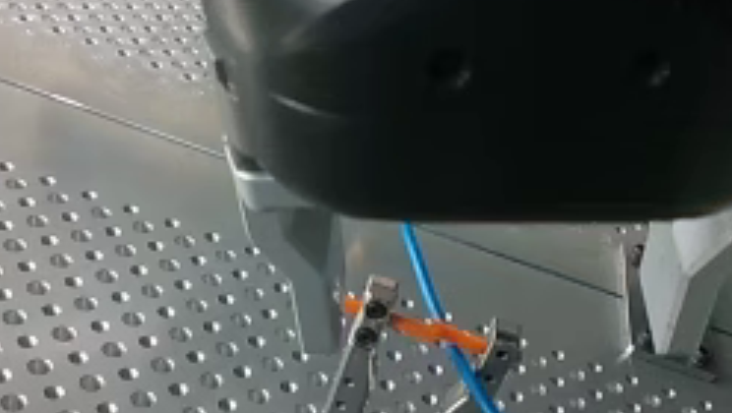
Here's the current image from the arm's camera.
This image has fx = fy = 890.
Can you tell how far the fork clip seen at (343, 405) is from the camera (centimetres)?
about 18.7 centimetres
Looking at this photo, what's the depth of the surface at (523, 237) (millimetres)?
about 515 millimetres
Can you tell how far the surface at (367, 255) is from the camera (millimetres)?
about 460 millimetres
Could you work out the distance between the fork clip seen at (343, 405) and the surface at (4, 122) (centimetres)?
about 34.1 centimetres
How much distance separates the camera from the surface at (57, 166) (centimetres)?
about 45.1 centimetres
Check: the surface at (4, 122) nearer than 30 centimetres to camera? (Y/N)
N
